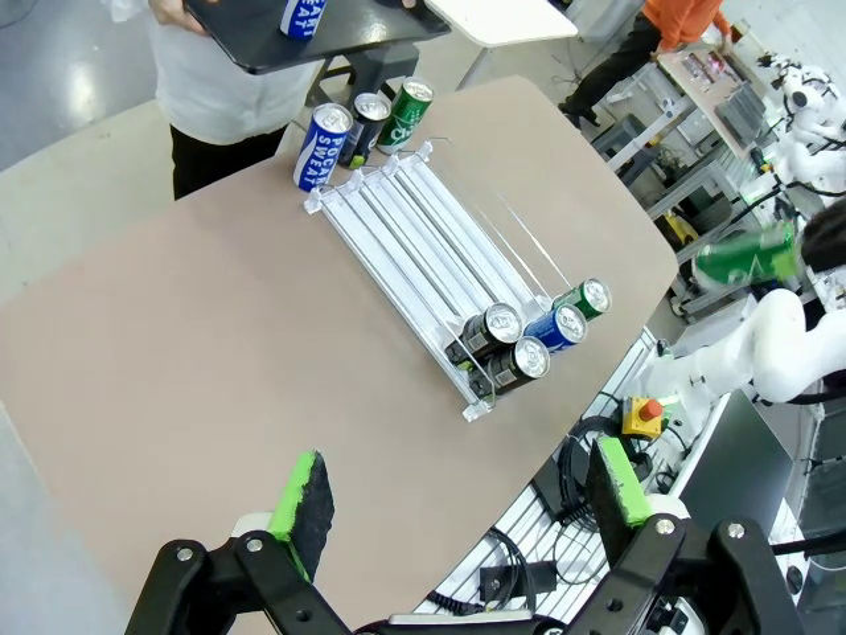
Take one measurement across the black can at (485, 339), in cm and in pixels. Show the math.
Real size ≈ 5.0 cm
Edges: (472, 318), (493, 352)
Apparent size = √((493 - 472)² + (352 - 318)²) = 40 px
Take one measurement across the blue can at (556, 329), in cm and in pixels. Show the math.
Real size ≈ 4.8 cm
Edges: (547, 314), (567, 347)
Apparent size = √((567 - 547)² + (347 - 314)²) = 39 px
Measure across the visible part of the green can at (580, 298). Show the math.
Real size ≈ 4.9 cm
Edges: (574, 287), (592, 318)
Apparent size = √((592 - 574)² + (318 - 287)²) = 36 px
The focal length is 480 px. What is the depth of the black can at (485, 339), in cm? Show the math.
Depth = focal length × real size / apparent size = 480 × 5.0 / 40 = 60.0 cm
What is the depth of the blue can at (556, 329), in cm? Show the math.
Depth = focal length × real size / apparent size = 480 × 4.8 / 39 = 59.1 cm
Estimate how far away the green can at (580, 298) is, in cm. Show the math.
Depth = focal length × real size / apparent size = 480 × 4.9 / 36 = 65.3 cm
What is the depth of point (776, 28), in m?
2.471
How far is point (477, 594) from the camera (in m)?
0.692
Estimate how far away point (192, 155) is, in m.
1.010
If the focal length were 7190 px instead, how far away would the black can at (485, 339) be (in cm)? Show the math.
Depth = focal length × real size / apparent size = 7190 × 5.0 / 40 = 898.8 cm
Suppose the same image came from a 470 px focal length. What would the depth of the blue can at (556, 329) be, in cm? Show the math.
Depth = focal length × real size / apparent size = 470 × 4.8 / 39 = 57.8 cm
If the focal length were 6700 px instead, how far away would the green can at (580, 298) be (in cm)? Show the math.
Depth = focal length × real size / apparent size = 6700 × 4.9 / 36 = 911.9 cm
